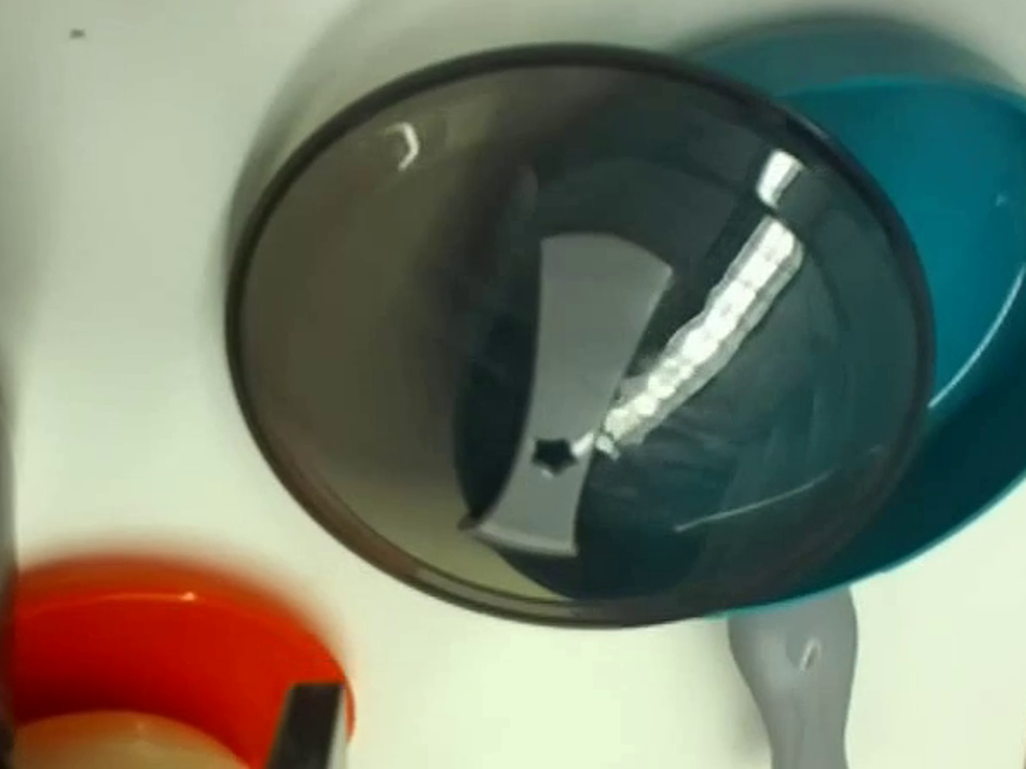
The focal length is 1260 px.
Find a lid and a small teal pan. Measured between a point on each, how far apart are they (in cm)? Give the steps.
Lid: at (585, 335), depth ≈ 19.5 cm
Small teal pan: at (999, 183), depth ≈ 20.6 cm
Difference across the image ≈ 7.4 cm
Depth difference = 20.6 − 19.5 = 1.1 cm
Straight-line distance = √(difference across the image² + depth difference²) = √(7.4² + 1.1²) = 7.5 cm
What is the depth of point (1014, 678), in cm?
33.3
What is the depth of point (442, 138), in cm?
18.1
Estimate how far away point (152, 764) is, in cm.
25.1
